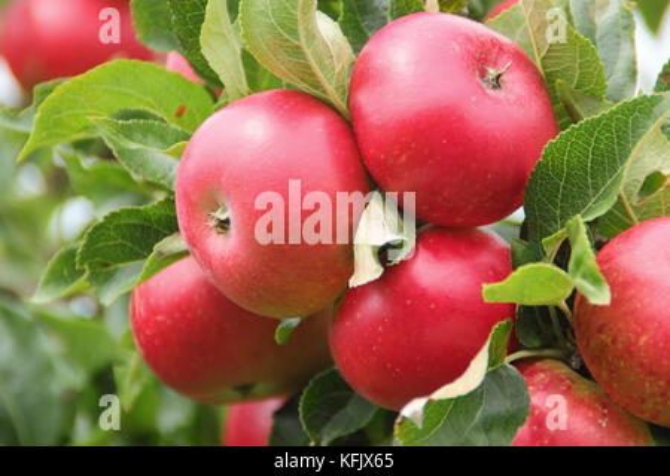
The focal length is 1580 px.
Relative to the camera, the apple stem seen at column 538, row 354 sits at a depth of 50.9 cm.
Relative to the camera, the ripe red apple seen at column 277, row 188 sits at a depth of 48.2 cm.
Relative to the camera, the apple cluster seen at column 450, row 250 sits at a depth of 49.9 cm.
Relative to the camera, the green leaf seen at column 116, row 98 sits at a depth of 58.2 cm.
Relative to the camera, the spot at pixel column 364, row 269 sits at a depth of 47.8 cm.
Relative to the camera, the spot at pixel column 304, row 54 sits at a depth of 50.7 cm.
From the viewpoint of this photo, the spot at pixel column 210, row 204 is 50.2 cm away.
